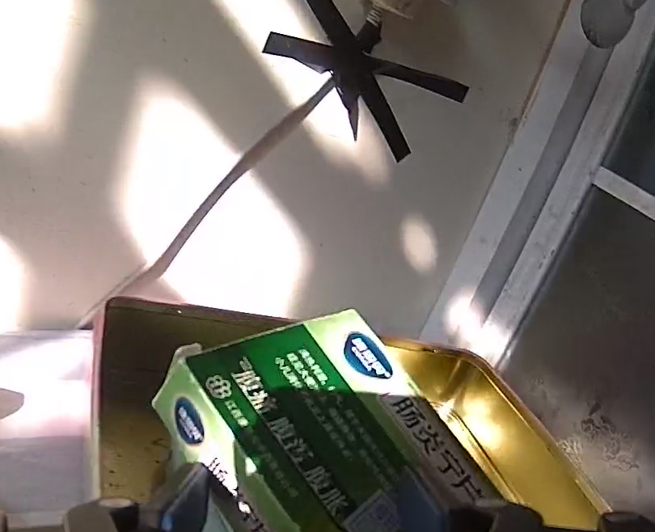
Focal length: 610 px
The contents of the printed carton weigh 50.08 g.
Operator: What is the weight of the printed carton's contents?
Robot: 50.08 g
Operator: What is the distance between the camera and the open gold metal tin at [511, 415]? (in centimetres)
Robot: 43.2 cm from the camera.
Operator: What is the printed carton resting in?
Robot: An open gold-coloured metal tin
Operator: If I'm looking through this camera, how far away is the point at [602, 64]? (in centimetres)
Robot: Looks like 59.6 cm.
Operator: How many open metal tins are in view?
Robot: One
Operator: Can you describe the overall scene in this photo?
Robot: A green and white carton with Chinese writing sits in an open gold-coloured metal tin, with dark gripper parts at the bottom edge. Behind it is a pale surface with patches of sunlight and shadow, where strips of black tape cross over a pale cord. A light-coloured frame with dark panels runs along the right side.
